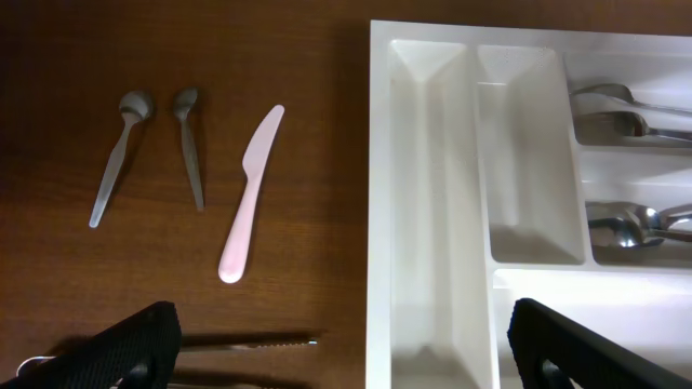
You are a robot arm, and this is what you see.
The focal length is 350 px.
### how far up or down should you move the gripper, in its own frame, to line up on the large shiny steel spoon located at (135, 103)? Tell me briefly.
0.2 inches up in the tool frame.

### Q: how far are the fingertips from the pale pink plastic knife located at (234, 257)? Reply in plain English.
About 9.1 inches from the pale pink plastic knife located at (234, 257).

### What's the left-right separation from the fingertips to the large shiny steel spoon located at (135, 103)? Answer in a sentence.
It comes to 8.0 inches left.

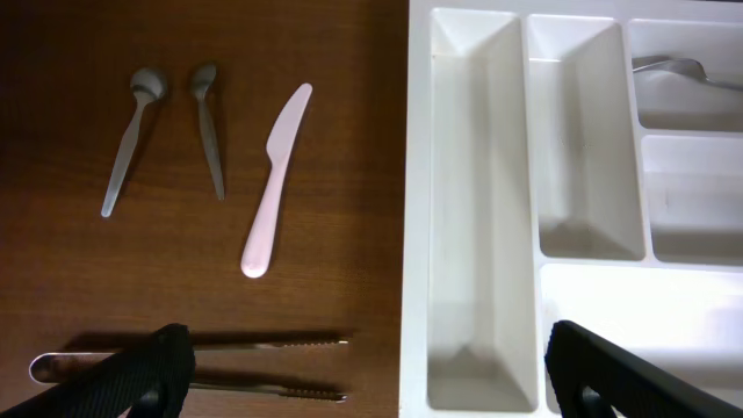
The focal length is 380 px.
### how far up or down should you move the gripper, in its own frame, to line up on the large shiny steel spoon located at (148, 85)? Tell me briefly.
1.1 inches up in the tool frame.

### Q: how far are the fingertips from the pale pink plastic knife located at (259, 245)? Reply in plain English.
About 8.8 inches from the pale pink plastic knife located at (259, 245).

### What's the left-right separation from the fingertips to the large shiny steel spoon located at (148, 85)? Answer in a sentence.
It comes to 7.7 inches left.

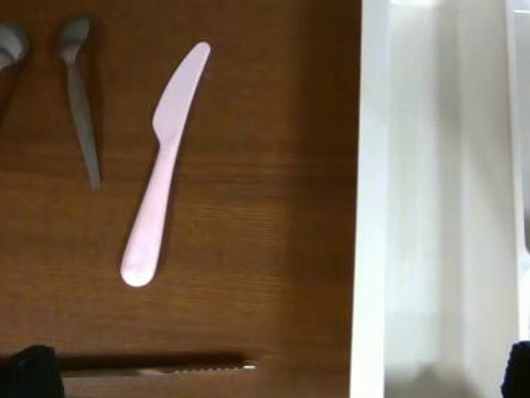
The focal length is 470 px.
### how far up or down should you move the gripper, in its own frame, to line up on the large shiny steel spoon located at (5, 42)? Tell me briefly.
1.2 inches up in the tool frame.

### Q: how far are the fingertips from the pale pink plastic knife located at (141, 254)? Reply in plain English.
About 8.8 inches from the pale pink plastic knife located at (141, 254).

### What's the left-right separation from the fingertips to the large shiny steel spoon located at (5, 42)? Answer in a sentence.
It comes to 7.6 inches left.

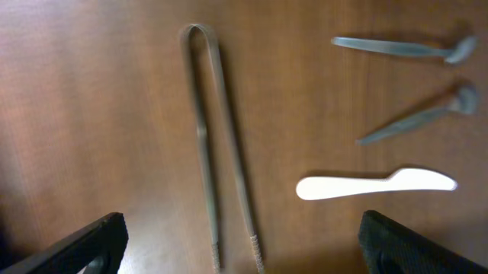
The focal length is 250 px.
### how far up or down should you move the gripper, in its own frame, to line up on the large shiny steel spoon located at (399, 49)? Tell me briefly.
1.9 inches up in the tool frame.

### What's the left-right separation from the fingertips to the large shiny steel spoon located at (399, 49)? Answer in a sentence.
It comes to 5.4 inches right.

